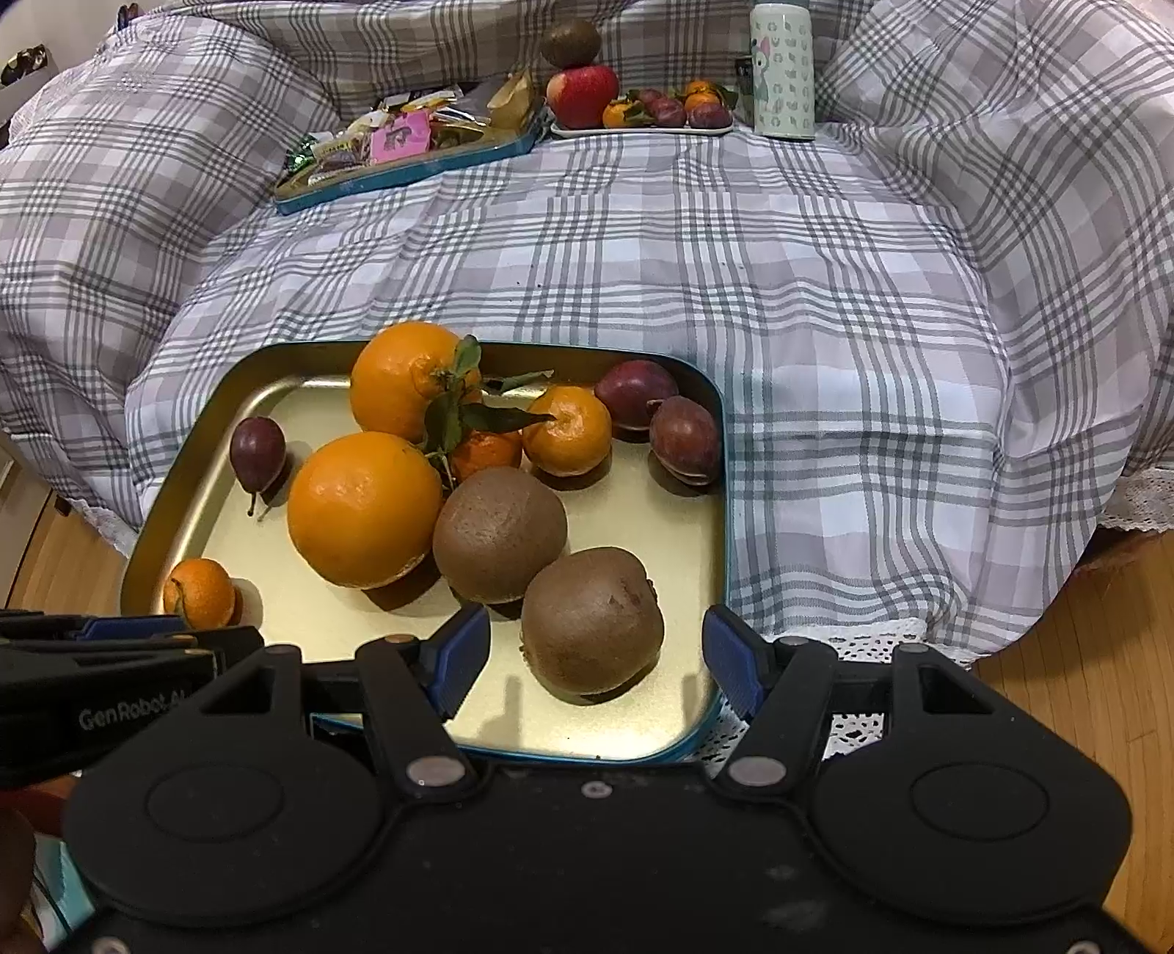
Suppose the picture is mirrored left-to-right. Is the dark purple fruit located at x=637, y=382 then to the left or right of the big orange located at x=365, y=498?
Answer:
left
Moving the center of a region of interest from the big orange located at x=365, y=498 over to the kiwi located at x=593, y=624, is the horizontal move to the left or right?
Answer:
right
